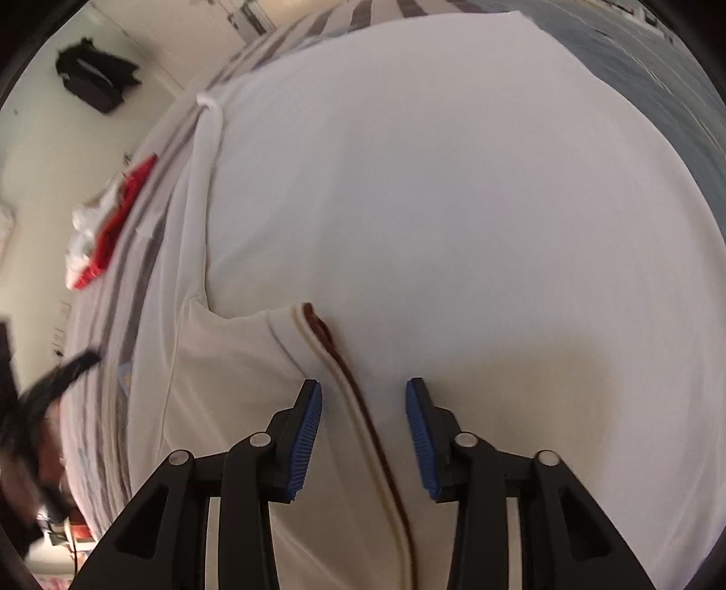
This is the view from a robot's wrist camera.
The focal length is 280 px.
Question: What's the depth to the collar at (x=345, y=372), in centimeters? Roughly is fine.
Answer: 13 cm from the camera.

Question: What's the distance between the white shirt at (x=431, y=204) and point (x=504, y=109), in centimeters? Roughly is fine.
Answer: roughly 11 cm

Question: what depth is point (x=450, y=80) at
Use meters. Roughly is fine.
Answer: 0.17 m.

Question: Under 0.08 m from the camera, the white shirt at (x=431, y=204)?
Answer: no

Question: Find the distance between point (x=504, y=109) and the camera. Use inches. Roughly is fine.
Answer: Roughly 6 in from the viewpoint.

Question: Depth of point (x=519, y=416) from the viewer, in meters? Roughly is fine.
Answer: It's about 0.10 m away.

